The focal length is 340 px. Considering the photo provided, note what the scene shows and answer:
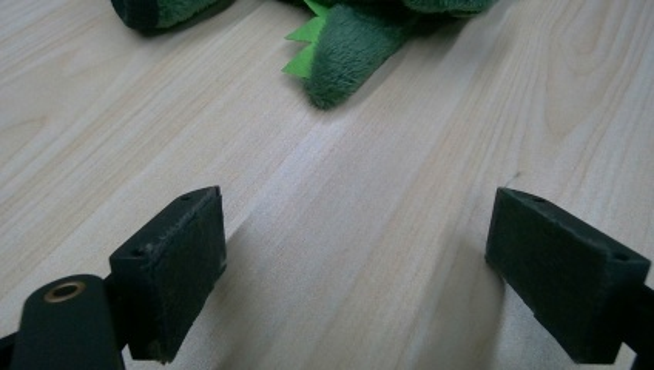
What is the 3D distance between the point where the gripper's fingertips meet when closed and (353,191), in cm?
0.5

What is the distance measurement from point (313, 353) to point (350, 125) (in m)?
0.078

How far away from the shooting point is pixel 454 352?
91mm

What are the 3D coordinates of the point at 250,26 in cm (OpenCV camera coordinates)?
(-3.5, -7.2, 15.2)

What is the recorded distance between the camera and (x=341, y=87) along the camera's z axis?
4.93 inches

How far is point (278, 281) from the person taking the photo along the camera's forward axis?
0.328 feet

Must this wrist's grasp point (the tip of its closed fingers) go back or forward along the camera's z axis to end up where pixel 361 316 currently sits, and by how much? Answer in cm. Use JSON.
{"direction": "back", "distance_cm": 1.8}

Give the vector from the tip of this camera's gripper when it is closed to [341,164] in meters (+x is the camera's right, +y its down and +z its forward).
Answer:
(-0.004, -0.015, 0.005)

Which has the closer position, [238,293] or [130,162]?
[238,293]

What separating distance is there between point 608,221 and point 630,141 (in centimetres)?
3.8

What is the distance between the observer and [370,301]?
97 mm

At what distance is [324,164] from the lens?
0.389 ft

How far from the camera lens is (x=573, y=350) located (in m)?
0.064

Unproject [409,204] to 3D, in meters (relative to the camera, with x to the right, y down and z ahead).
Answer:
(0.027, 0.006, 0.112)

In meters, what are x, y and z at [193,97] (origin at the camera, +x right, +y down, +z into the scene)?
(-0.053, -0.035, 0.132)

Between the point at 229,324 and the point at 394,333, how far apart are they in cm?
4.6

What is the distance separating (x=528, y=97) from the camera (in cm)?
13.3

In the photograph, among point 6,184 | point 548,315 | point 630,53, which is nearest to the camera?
point 548,315

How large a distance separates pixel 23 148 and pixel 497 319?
16.9 cm

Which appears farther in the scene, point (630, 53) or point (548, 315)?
point (630, 53)

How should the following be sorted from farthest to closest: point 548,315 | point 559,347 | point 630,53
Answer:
point 630,53
point 559,347
point 548,315

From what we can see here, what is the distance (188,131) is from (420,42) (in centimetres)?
10.5

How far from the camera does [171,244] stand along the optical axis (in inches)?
2.51

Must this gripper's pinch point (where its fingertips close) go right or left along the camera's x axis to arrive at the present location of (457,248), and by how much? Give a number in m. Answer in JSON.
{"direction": "right", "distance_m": 0.031}

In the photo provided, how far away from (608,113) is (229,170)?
14.6cm

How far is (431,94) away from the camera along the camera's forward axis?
134mm

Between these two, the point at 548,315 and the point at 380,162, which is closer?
the point at 548,315
